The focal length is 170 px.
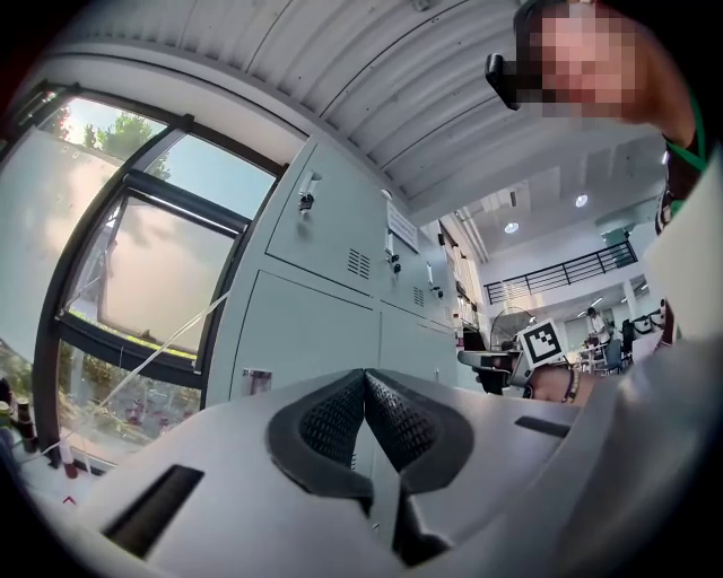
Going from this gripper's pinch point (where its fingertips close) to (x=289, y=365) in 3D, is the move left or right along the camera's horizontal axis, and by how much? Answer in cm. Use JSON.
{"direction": "left", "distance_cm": 12.1}

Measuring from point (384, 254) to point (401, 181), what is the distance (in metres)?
1.540

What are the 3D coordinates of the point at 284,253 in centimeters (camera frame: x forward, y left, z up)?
(28.7, 13.8, 6.1)

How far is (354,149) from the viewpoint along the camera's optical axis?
1251 mm

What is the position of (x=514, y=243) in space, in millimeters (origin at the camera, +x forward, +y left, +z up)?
(5084, -5820, 1677)

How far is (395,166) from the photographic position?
1455 mm

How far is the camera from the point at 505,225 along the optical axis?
4492 millimetres

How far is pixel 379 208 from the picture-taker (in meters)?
0.563

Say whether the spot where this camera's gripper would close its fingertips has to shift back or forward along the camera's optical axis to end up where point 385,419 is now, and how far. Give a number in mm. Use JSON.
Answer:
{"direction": "back", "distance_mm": 29}

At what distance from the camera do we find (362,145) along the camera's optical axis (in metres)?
1.279

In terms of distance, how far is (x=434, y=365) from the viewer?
1.867 feet

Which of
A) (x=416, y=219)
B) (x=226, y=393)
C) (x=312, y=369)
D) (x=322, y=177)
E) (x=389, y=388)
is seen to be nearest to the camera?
(x=389, y=388)

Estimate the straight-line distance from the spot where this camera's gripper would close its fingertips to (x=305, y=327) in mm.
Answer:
202

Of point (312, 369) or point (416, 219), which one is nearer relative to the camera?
point (312, 369)

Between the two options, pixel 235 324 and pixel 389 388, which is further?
pixel 235 324

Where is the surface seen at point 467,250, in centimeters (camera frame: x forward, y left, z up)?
(540.4, -374.7, 132.3)

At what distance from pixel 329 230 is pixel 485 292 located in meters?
7.259

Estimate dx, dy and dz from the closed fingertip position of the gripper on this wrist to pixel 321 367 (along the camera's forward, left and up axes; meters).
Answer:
(0.173, 0.079, -0.089)

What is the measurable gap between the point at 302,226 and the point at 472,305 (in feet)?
18.703

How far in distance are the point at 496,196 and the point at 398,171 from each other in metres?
4.243

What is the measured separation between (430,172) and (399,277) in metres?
1.574

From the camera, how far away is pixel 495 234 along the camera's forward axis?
194.06 inches

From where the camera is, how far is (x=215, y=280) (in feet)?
2.573

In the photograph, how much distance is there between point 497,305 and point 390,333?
6982 millimetres

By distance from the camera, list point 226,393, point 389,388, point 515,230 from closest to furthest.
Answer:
point 389,388, point 226,393, point 515,230

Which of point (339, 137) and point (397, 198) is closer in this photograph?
point (339, 137)

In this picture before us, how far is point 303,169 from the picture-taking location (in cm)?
36.3
